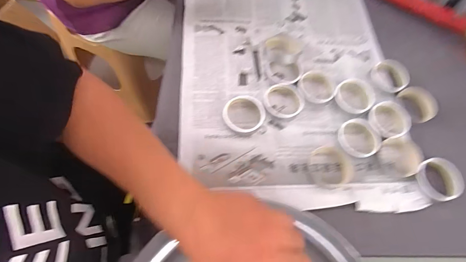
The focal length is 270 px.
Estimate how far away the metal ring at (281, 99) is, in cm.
46.8
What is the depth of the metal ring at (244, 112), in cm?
45.3
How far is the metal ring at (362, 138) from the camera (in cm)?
45.0
